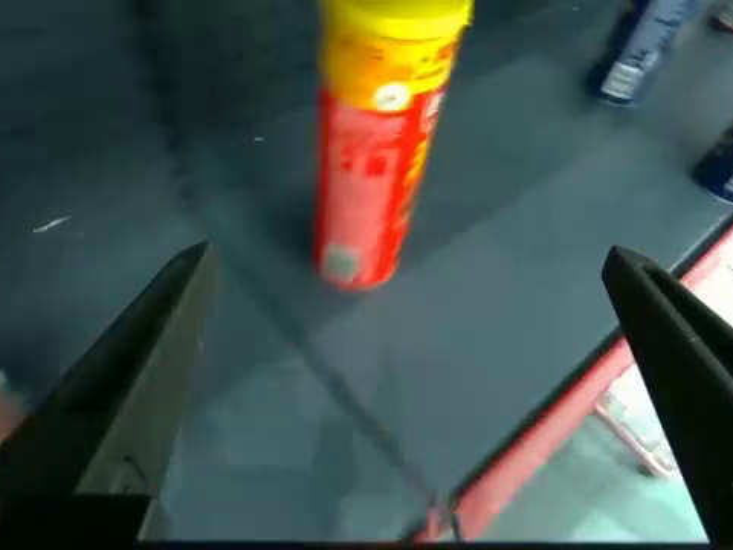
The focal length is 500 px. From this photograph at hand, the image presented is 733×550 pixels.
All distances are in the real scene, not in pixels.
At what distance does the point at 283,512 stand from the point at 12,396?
0.595ft

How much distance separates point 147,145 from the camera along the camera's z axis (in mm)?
373

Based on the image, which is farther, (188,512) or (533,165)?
(533,165)

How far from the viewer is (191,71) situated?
1.172 feet

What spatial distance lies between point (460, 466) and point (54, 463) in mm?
272

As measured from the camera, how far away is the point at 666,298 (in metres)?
0.112

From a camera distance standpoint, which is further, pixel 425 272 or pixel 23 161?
pixel 425 272

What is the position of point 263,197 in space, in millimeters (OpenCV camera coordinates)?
(-85, -64, 422)

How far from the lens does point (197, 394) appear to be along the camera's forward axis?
1.061 feet

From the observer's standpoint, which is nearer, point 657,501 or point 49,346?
point 49,346

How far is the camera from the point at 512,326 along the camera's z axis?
0.374m

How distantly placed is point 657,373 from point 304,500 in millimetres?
234

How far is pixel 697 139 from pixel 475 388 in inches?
16.25

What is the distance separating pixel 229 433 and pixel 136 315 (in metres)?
0.228

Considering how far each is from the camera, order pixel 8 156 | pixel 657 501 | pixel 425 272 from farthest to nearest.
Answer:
pixel 657 501 → pixel 425 272 → pixel 8 156

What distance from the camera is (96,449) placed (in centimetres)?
7.3

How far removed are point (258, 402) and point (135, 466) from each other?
24.6 cm

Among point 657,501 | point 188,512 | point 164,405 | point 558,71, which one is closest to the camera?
point 164,405

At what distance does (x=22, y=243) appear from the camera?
1.215ft

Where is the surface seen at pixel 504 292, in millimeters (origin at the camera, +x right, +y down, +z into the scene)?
(109, 14, 392)

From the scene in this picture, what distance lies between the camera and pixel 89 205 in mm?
373

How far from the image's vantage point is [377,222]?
0.985 feet

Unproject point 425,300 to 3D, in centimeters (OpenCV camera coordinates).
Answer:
(4.5, 2.0, 38.2)
